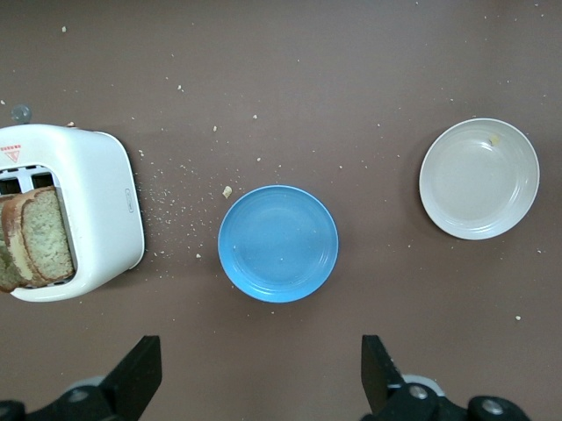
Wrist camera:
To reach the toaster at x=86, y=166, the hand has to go left.
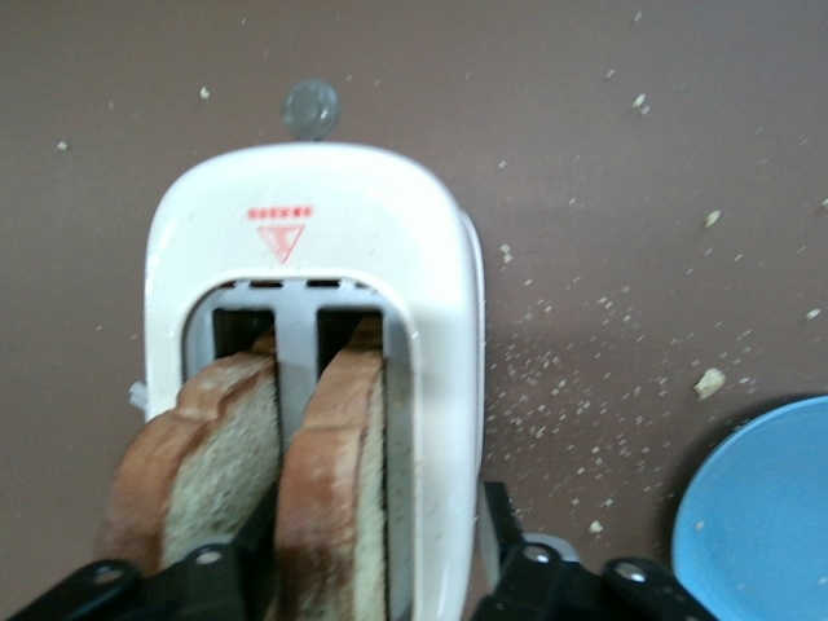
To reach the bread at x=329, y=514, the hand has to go left.
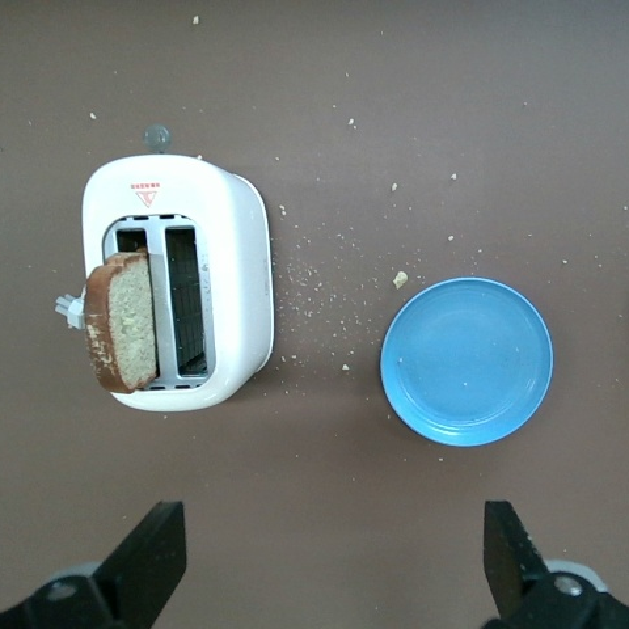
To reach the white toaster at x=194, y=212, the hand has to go left.
